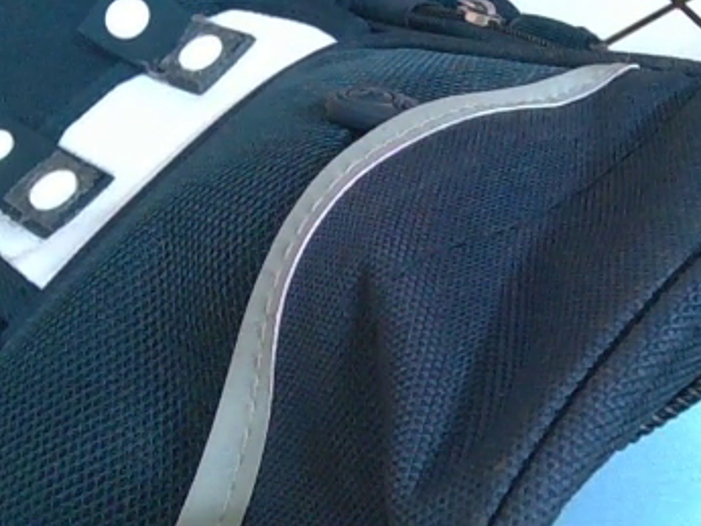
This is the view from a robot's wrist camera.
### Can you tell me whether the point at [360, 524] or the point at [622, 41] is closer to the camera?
the point at [360, 524]

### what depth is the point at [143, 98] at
about 0.233m

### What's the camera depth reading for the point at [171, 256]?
about 0.146m

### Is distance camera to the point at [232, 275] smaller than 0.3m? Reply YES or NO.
YES

